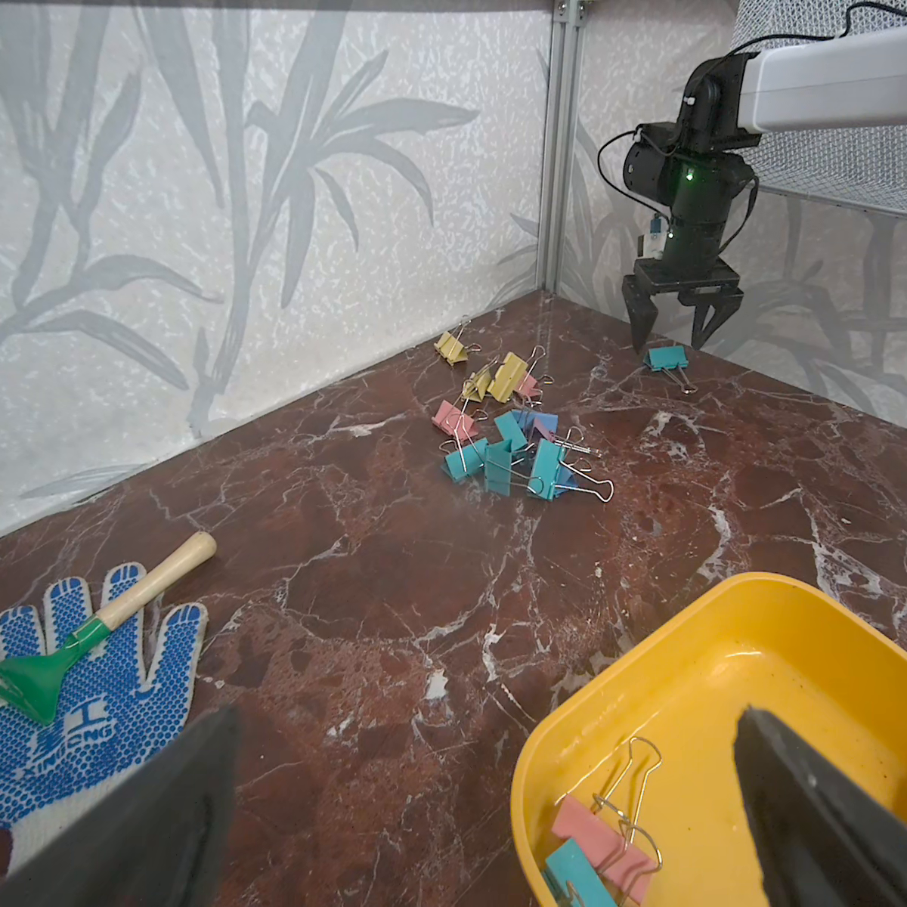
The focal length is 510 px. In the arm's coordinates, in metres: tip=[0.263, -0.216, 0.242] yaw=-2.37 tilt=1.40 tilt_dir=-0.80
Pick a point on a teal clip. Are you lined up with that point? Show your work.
Teal clip: pixel (578, 873)
Going straight down, the gripper lands: below the image
Gap right in the image ≈ 0.049 m
Gap up in the image ≈ 0.039 m
Image right, in the arm's axes = (cos(yaw), sin(yaw)) = (cos(-2.37), sin(-2.37)) = (-0.717, -0.697)
Image up, in the arm's axes = (-sin(yaw), cos(yaw)) = (0.697, -0.717)
Move = gap right × image right + gap up × image up = 0.049 × (-0.717, -0.697) + 0.039 × (0.697, -0.717) = (-0.008, -0.062) m
New position = tip + move = (0.263, -0.216) + (-0.008, -0.062) = (0.255, -0.278) m
Distance to move = √((-0.008)² + (-0.062)²) = 0.063 m
Lined up (within 0.02 m)? 0.063 ≥ 0.02, so no
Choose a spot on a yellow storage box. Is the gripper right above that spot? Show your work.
Yellow storage box: pixel (820, 707)
Going straight down, the gripper lands: below the image
Gap right in the image ≈ 0.225 m
Gap up in the image ≈ 0.128 m
Image right, in the arm's axes = (cos(yaw), sin(yaw)) = (cos(-2.37), sin(-2.37)) = (-0.717, -0.697)
Image up, in the arm's axes = (-sin(yaw), cos(yaw)) = (0.697, -0.717)
Move = gap right × image right + gap up × image up = 0.225 × (-0.717, -0.697) + 0.128 × (0.697, -0.717) = (-0.072, -0.249) m
New position = tip + move = (0.263, -0.216) + (-0.072, -0.249) = (0.191, -0.465) m
Distance to move = √((-0.072)² + (-0.249)²) = 0.259 m
Lined up (within 0.02 m)? 0.259 ≥ 0.02, so no
